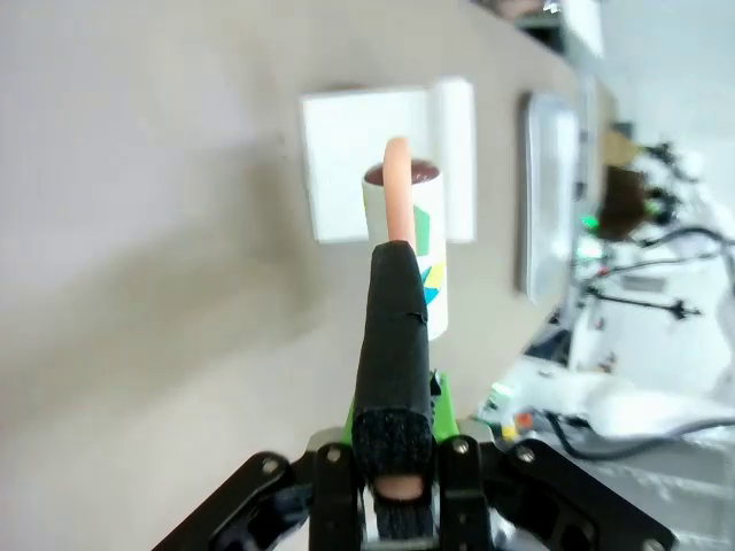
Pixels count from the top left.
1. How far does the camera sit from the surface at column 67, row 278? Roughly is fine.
It's about 16 centimetres away.
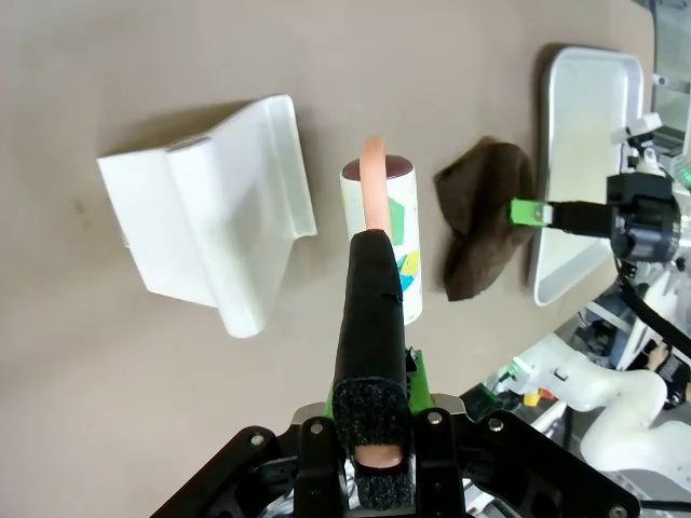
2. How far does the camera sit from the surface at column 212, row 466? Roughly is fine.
It's about 9 centimetres away.
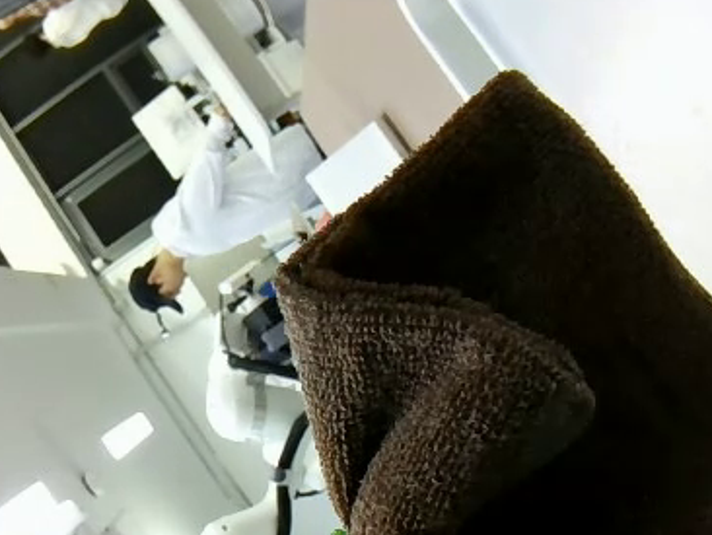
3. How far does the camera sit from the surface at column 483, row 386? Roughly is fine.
It's about 11 centimetres away.
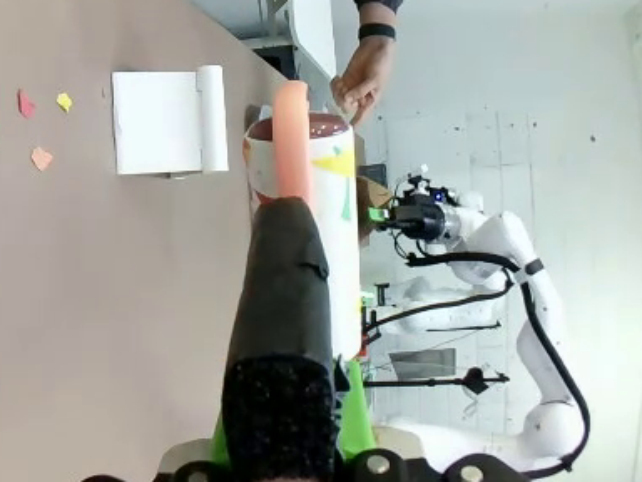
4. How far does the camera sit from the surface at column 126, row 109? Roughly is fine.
It's about 56 centimetres away.
